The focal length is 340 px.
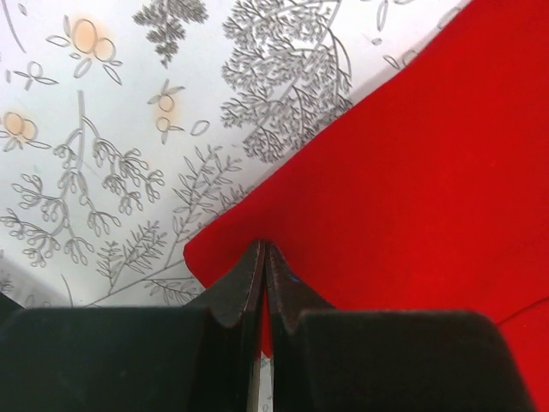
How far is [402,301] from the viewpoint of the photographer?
0.149 meters

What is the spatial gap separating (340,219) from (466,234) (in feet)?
0.166

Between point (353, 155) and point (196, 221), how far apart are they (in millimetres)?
75

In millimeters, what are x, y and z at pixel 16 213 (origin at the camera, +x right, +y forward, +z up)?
(-132, 175, -2)

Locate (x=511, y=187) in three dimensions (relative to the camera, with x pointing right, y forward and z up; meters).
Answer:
(0.093, 0.127, 0.008)

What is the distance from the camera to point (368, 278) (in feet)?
0.482

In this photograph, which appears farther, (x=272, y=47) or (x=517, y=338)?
(x=517, y=338)

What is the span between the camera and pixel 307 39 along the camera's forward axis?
0.404 ft

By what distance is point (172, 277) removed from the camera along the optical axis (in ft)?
0.552

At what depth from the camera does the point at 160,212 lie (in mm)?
158

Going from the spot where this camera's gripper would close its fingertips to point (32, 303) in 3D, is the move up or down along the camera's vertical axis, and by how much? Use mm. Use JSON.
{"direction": "down", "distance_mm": 37}

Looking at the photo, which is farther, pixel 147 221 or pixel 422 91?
pixel 147 221

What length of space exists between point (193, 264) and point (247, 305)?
0.088m

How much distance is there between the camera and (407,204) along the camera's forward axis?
135 mm

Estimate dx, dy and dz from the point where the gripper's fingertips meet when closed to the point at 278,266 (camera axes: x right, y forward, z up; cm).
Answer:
(0.5, -3.9, -0.1)

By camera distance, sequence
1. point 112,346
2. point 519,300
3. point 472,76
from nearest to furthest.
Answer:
point 112,346 < point 472,76 < point 519,300

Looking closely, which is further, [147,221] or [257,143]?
[147,221]

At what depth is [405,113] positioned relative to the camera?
0.124 metres

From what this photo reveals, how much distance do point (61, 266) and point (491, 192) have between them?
0.682ft

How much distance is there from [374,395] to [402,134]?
0.379ft

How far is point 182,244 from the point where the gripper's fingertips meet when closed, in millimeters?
41

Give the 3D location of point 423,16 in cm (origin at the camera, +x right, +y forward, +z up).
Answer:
(5.3, 11.4, 6.6)

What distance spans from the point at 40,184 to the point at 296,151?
12.9 cm

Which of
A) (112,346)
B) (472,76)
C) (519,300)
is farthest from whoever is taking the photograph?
(519,300)

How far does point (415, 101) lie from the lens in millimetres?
123

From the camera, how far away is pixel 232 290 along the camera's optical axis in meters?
0.090

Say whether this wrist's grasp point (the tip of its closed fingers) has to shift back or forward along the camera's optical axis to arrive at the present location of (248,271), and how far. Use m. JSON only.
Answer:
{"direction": "back", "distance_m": 0.045}
